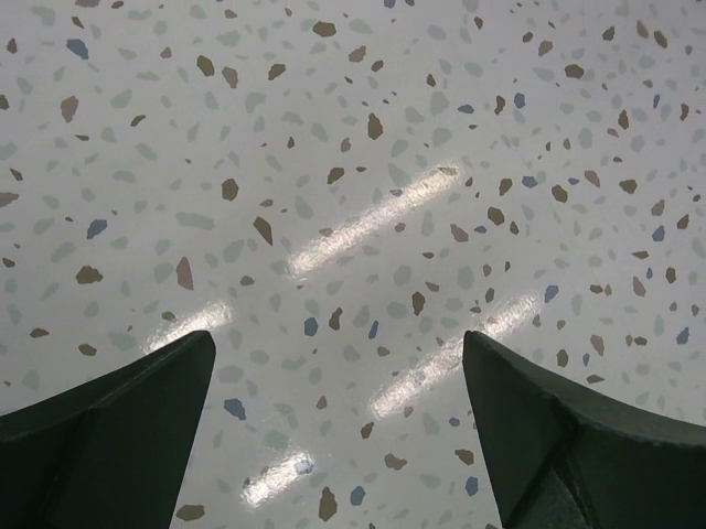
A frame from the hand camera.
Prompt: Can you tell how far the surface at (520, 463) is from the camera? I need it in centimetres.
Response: 9.7 centimeters or so.

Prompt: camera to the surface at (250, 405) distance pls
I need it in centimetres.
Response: That's 34.9 centimeters.

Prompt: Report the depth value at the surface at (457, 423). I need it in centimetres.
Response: About 37.3 centimeters from the camera.

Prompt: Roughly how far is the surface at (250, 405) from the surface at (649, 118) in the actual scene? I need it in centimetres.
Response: That's roughly 47.6 centimeters.

